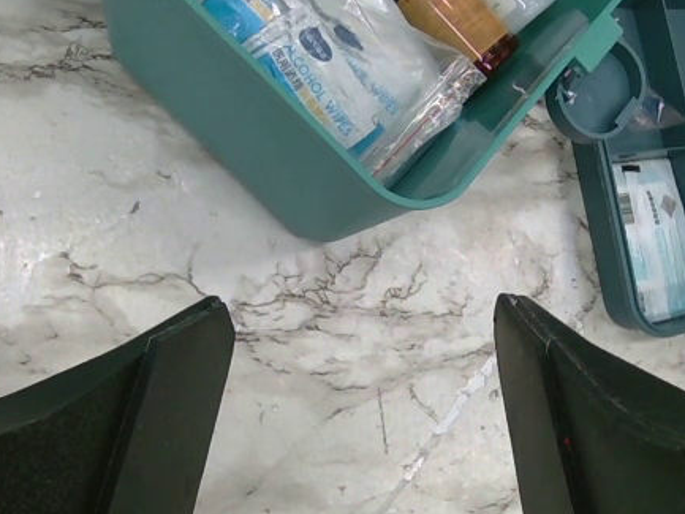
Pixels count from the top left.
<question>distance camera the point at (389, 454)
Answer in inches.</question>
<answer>12.2 inches</answer>
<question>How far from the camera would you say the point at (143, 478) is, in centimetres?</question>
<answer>9.9 centimetres</answer>
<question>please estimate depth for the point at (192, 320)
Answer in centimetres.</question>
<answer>12.5 centimetres</answer>
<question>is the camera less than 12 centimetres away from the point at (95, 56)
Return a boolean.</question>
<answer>false</answer>
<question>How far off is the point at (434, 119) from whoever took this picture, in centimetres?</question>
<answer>25.3 centimetres</answer>
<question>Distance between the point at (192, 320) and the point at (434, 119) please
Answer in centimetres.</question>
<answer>16.0 centimetres</answer>
